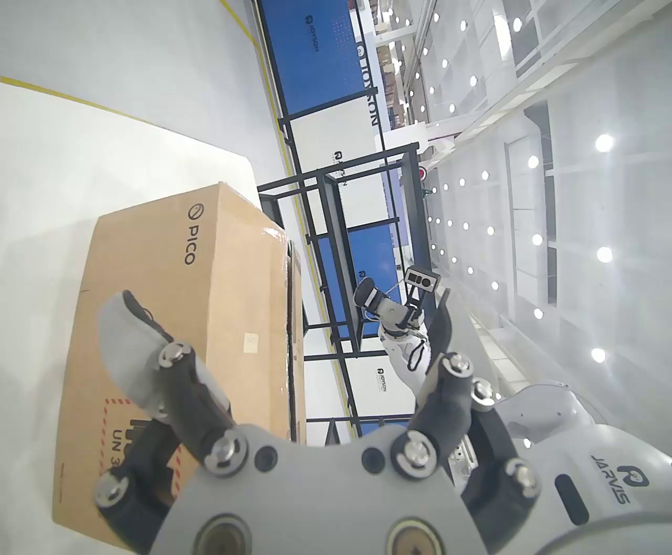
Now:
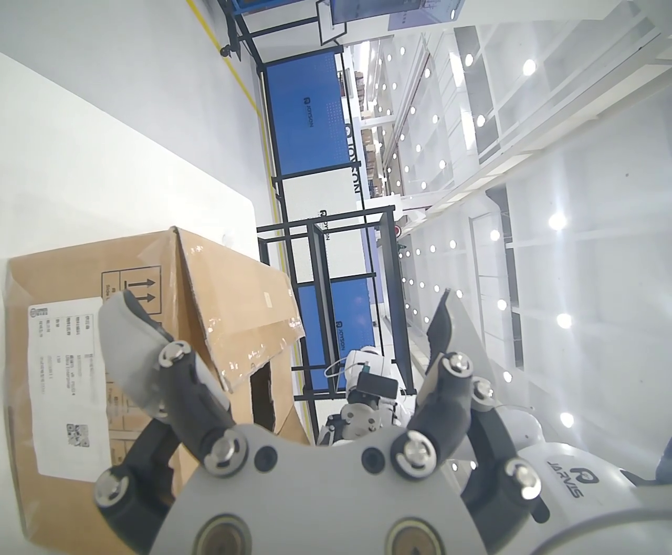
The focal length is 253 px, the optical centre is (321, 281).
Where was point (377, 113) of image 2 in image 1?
[394, 25]
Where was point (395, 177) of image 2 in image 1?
[419, 101]
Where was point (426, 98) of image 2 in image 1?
[451, 1]
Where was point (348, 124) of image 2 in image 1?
[361, 42]
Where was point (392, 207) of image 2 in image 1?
[416, 144]
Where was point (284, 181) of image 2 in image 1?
[293, 121]
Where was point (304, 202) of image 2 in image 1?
[317, 144]
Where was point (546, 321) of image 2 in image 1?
[585, 255]
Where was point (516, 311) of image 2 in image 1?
[552, 245]
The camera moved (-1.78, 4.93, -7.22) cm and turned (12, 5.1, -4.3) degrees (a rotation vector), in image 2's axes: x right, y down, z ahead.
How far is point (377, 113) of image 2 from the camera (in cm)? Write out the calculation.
In image 1: (394, 25)
Lens distortion: too large to triangulate
Estimated depth ≈ 470.2 cm
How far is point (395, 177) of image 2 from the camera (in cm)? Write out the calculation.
In image 1: (419, 101)
Lens distortion: too large to triangulate
Estimated depth ≈ 520.7 cm
